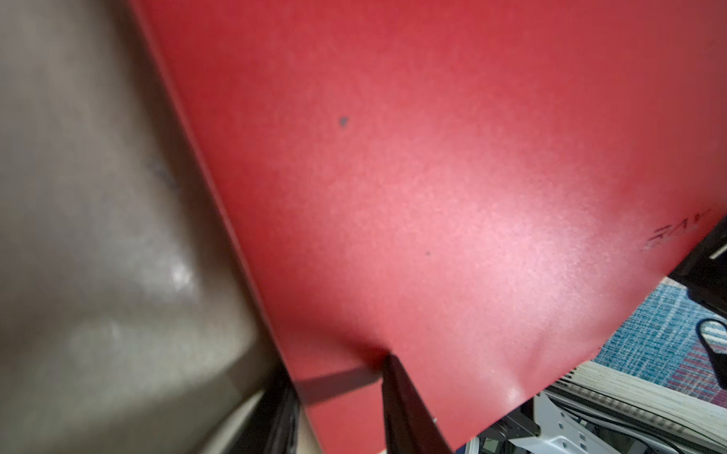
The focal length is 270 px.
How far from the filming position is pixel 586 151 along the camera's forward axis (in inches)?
3.11

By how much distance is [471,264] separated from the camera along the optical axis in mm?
89

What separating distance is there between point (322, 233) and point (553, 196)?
0.236 ft

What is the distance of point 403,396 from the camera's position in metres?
0.08

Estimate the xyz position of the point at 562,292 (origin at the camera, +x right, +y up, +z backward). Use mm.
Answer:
(93, -28, -134)

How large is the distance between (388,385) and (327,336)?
27 millimetres

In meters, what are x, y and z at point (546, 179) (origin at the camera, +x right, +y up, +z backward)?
(0.051, 0.012, -0.078)

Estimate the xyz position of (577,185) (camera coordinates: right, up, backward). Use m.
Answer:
(0.066, 0.012, -0.087)

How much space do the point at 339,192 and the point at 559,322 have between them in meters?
0.16

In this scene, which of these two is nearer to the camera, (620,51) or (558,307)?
(620,51)

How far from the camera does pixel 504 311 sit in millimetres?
118

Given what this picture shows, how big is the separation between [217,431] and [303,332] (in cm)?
3.2

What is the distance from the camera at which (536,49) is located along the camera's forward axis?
2.18 inches

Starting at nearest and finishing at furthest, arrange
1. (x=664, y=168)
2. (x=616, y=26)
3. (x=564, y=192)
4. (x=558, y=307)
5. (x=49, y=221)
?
(x=49, y=221) < (x=616, y=26) < (x=564, y=192) < (x=664, y=168) < (x=558, y=307)

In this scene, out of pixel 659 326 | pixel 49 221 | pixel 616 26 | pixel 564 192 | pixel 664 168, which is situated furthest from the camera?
pixel 659 326

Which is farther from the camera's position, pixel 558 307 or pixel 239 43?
pixel 558 307

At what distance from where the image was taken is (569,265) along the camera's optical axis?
4.74 inches

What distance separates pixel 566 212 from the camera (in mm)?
94

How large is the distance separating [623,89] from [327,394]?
117 mm

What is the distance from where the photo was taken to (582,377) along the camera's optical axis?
66.6 cm

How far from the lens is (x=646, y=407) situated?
63.4 centimetres

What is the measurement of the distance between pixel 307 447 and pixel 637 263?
0.19m

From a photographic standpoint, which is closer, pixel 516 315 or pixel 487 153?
pixel 487 153
